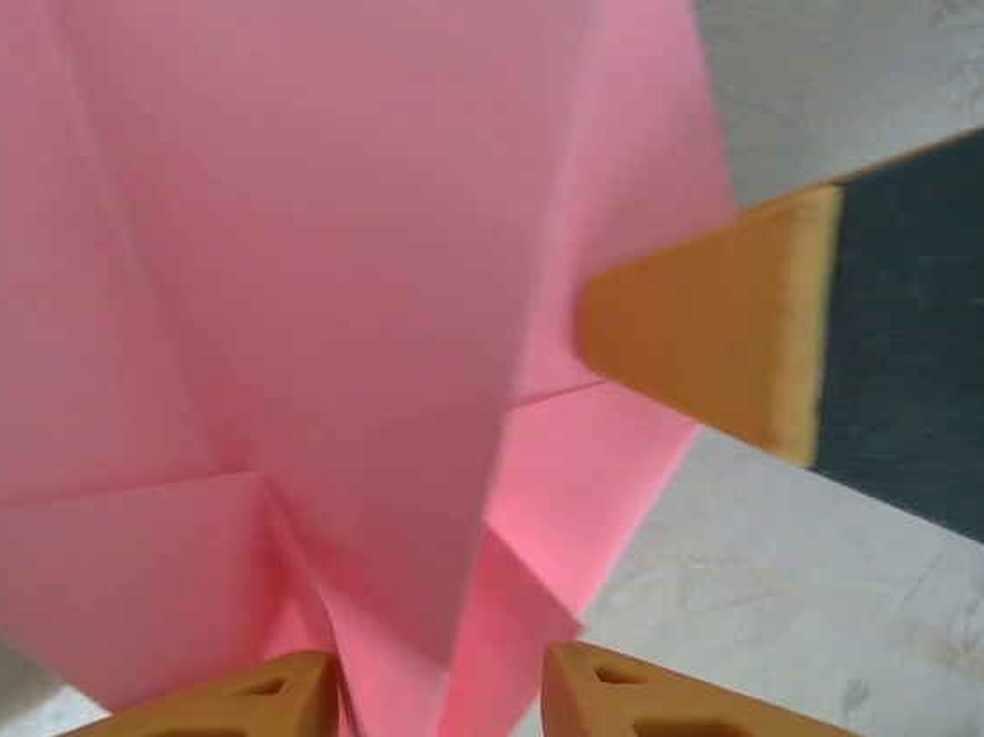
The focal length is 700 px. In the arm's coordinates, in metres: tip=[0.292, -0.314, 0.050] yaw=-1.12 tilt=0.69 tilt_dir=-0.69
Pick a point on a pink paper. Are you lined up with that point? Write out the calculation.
Pink paper: at (228, 267)
Where the gripper would land if it went straight down: (400, 650)
Error right in the picture ≈ -0.015 m
Error up in the picture ≈ 0.055 m
Picture right, in the arm's axes = (cos(yaw), sin(yaw)) = (cos(-1.12), sin(-1.12)) = (0.436, -0.900)
Picture up, in the arm's axes = (-sin(yaw), cos(yaw)) = (0.900, 0.436)
Move = error right * picture right + error up * picture up = -0.015 * (0.436, -0.900) + 0.055 * (0.900, 0.436) = (0.043, 0.037) m
New position = tip + move = (0.292, -0.314) + (0.043, 0.037) = (0.335, -0.277) m
Distance to move = sqrt(0.043^2 + 0.037^2) = 0.057 m
Lined up (within 0.02 m)? 0.057 >= 0.02, so no
